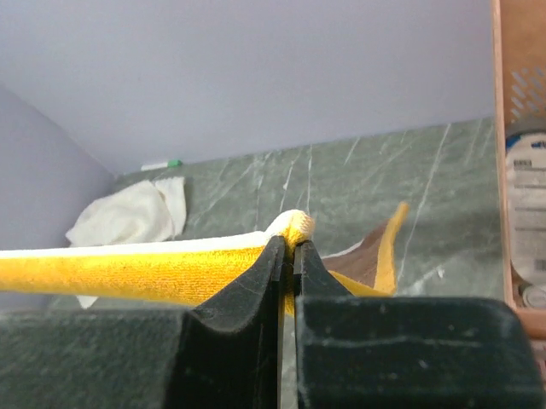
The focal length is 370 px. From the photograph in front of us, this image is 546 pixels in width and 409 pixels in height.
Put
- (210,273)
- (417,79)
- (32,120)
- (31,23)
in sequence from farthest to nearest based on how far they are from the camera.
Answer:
(32,120), (31,23), (417,79), (210,273)

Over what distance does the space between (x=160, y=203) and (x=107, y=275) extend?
1.880 ft

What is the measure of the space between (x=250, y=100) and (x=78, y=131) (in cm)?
45.2

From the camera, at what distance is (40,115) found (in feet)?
2.768

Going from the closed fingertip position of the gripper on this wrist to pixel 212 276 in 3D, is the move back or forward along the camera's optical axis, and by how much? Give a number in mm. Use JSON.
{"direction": "forward", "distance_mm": 26}

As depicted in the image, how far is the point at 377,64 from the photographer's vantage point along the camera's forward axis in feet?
1.684

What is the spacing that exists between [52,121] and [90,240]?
28.8 centimetres

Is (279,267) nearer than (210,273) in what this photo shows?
Yes

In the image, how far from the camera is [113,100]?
73.9 cm

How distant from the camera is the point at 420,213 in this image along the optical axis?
0.499 metres

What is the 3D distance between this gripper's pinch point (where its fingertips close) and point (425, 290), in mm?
354

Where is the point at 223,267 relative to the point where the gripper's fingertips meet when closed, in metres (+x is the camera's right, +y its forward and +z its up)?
(-0.031, 0.022, -0.011)

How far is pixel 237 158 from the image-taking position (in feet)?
2.512

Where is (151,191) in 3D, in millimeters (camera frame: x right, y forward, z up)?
(-249, 794, 28)

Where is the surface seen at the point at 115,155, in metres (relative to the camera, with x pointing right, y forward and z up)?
(-0.368, 0.908, 0.116)

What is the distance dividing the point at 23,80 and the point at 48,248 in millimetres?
344

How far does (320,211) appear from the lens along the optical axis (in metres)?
0.587

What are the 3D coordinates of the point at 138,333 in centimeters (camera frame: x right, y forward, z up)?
(-1.2, 3.4, -1.2)

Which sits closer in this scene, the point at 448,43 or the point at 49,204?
the point at 448,43

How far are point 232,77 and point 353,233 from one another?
0.318m

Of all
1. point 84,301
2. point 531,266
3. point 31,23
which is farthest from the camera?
point 84,301

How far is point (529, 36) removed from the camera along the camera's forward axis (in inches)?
13.64

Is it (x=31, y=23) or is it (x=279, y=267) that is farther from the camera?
(x=31, y=23)

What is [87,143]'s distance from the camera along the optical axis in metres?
0.896

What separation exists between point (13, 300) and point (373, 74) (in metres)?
0.798

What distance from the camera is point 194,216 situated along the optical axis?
732 mm

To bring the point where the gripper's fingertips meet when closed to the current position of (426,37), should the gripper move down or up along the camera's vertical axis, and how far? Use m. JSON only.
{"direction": "up", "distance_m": 0.236}
